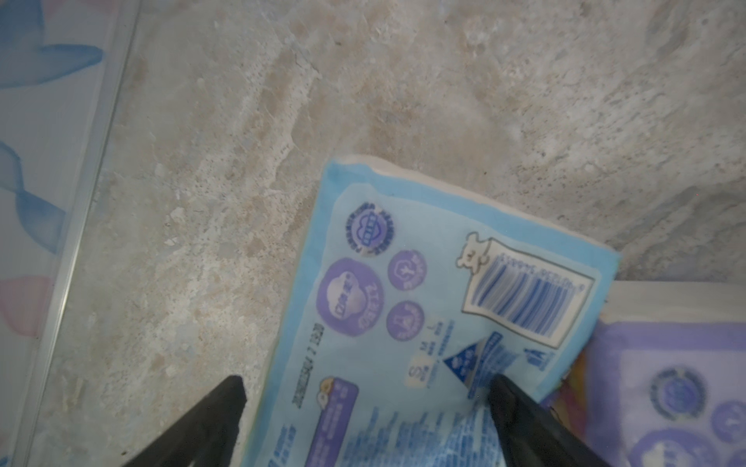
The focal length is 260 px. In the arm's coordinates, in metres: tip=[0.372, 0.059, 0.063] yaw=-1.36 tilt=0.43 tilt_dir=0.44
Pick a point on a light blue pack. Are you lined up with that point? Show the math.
Light blue pack: at (444, 292)
Spot straight below the gripper: (368, 385)
Error right in the image ≈ 0.024 m
Error up in the image ≈ 0.037 m
Image right, in the arm's axes = (cos(yaw), sin(yaw)) = (cos(-1.36), sin(-1.36)) = (0.209, -0.978)
Image up, in the arm's axes = (-sin(yaw), cos(yaw)) = (0.978, 0.209)
Move = error right × image right + error up × image up = 0.024 × (0.209, -0.978) + 0.037 × (0.978, 0.209) = (0.041, -0.016) m
Target = tip + move = (0.372, 0.059) + (0.041, -0.016) = (0.413, 0.043) m
Length of the move = √(0.041² + (-0.016)²) = 0.044 m
Lined up (within 0.02 m)? 0.044 ≥ 0.02, so no
